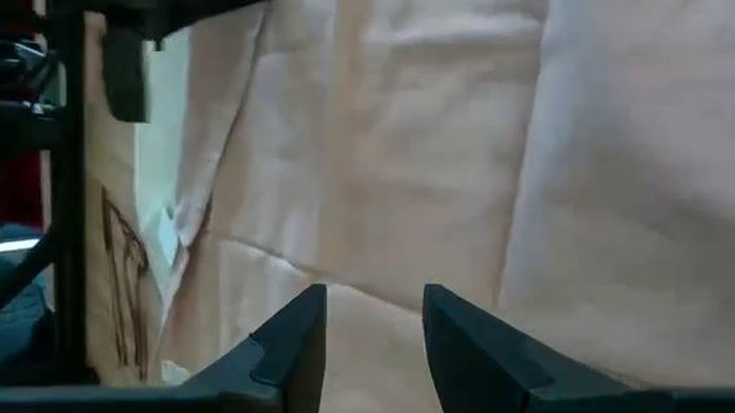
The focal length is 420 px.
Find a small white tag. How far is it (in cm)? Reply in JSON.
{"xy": [167, 238], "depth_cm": 40.6}
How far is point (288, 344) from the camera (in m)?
0.07
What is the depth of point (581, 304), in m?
0.17
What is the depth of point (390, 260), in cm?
23.2
